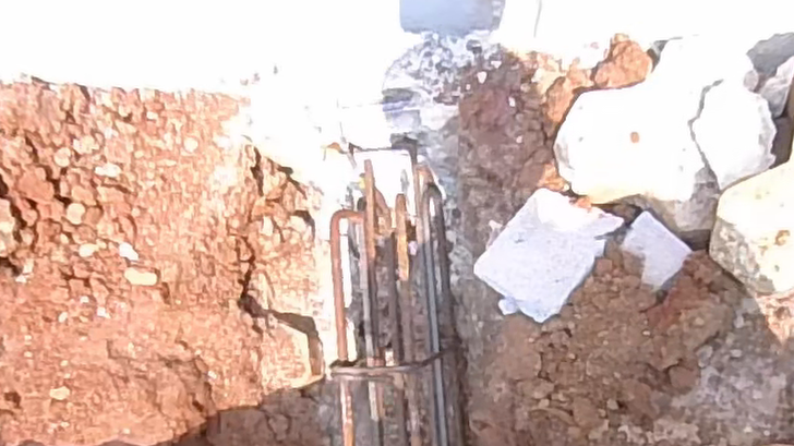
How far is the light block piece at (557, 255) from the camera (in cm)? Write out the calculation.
Endpoints: (590, 206), (508, 313)
Real size ≈ 13.5 cm
Size in the image = √((590 − 508)² + (313 − 206)²) = 135 px
Focal length ≈ 730 px
Distance = focal length × real size / size in the image = 730 × 13.5 / 135 = 73.0 cm
